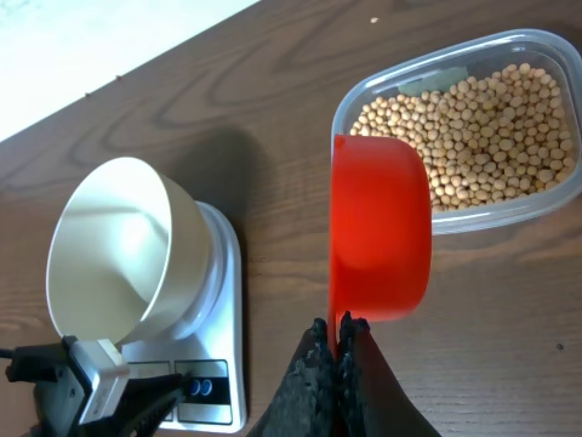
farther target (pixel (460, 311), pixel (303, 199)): Pixel (303, 199)
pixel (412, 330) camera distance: 293 mm
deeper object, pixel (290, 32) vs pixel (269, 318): Pixel (290, 32)
